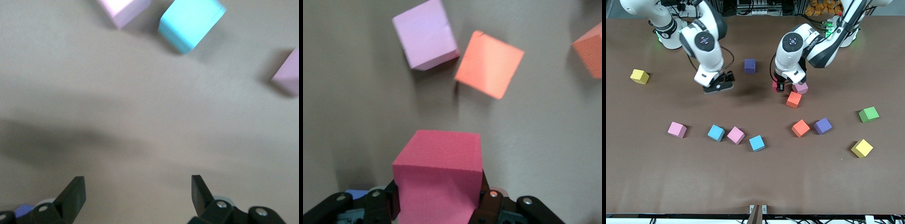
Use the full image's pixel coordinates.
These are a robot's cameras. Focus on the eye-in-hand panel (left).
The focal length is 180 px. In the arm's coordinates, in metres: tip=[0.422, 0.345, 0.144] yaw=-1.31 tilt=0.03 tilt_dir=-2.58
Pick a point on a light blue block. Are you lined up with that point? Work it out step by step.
Light blue block: at (190, 23)
Where the gripper would land: (142, 134)
Gap right in the image ≈ 0.067 m
Gap up in the image ≈ 0.163 m
Image right, in the arm's axes = (cos(yaw), sin(yaw)) = (cos(-1.31), sin(-1.31)) = (0.258, -0.966)
Image up, in the arm's axes = (-sin(yaw), cos(yaw)) = (0.966, 0.258)
Move = gap right * image right + gap up * image up = 0.067 * (0.258, -0.966) + 0.163 * (0.966, 0.258) = (0.175, -0.023) m
New position = tip + move = (0.422, 0.345) + (0.175, -0.023) = (0.597, 0.322) m
Length of the move = sqrt(0.175^2 + (-0.023)^2) = 0.177 m
Lined up (within 0.02 m)? 0.177 >= 0.02, so no
